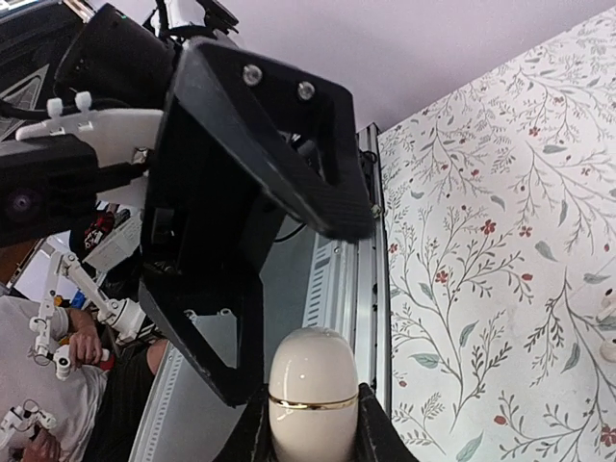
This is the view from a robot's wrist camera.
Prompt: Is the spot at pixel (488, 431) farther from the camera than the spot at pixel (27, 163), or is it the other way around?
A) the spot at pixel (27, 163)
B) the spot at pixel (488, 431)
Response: B

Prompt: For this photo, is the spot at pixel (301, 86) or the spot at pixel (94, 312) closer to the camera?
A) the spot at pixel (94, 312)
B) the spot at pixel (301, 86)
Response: B

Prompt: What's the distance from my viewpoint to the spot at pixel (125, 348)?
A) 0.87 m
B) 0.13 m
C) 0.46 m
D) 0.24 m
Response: A

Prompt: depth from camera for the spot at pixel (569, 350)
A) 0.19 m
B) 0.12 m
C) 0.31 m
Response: A

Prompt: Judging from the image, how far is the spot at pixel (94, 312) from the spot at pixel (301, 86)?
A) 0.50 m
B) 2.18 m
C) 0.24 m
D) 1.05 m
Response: D

